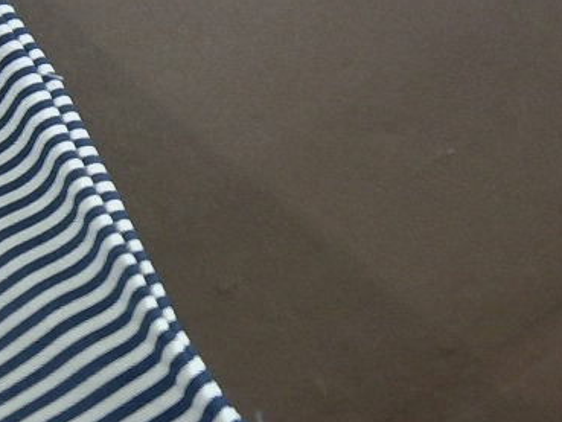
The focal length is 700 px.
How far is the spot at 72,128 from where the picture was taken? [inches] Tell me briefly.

I'd estimate 7.5 inches.

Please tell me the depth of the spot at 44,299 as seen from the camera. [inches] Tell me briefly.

7.3 inches.

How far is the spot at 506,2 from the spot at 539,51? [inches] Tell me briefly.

It's about 0.7 inches.

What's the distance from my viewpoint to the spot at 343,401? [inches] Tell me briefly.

About 8.2 inches from the camera.

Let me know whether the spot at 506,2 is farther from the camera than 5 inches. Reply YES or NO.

YES

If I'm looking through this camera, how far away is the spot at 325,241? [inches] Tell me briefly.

8.3 inches, roughly.

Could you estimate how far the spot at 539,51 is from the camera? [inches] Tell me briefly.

About 8.5 inches.

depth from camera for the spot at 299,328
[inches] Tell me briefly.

Depth: 8.2 inches.

